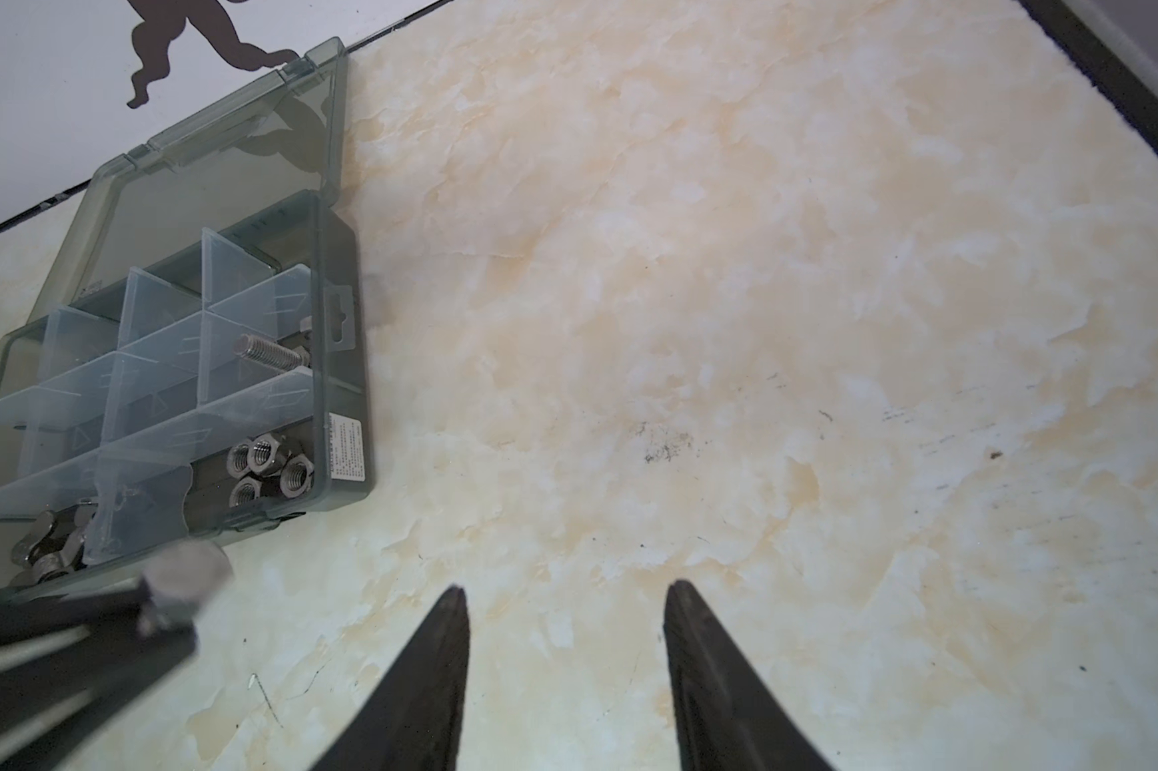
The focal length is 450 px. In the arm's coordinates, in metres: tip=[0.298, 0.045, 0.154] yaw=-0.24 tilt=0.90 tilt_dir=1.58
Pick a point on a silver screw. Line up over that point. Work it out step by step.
Silver screw: pixel (252, 347)
Where the gripper would land: (649, 573)
Gap right in the picture ≈ -0.226 m
Gap up in the picture ≈ 0.119 m
Picture right, in the arm's axes = (cos(yaw), sin(yaw)) = (cos(-0.24), sin(-0.24)) = (0.971, -0.238)
Picture up, in the arm's axes = (-sin(yaw), cos(yaw)) = (0.238, 0.971)
Move = gap right × picture right + gap up × picture up = -0.226 × (0.971, -0.238) + 0.119 × (0.238, 0.971) = (-0.191, 0.169) m
New position = tip + move = (0.298, 0.045) + (-0.191, 0.169) = (0.107, 0.214) m
Distance to move = √((-0.191)² + 0.169²) = 0.255 m
Already lined up (within 0.02 m)? 0.255 ≥ 0.02, so no
